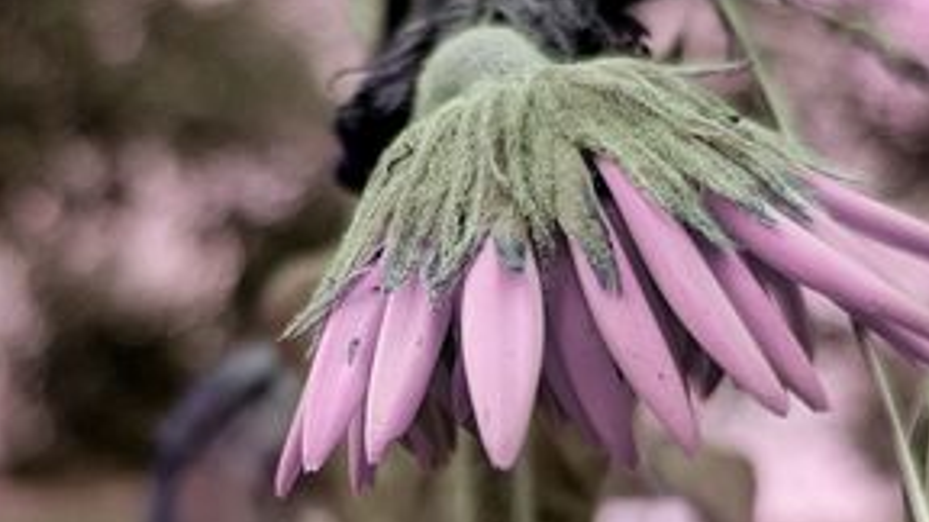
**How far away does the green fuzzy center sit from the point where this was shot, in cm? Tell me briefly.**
Around 40.1cm.

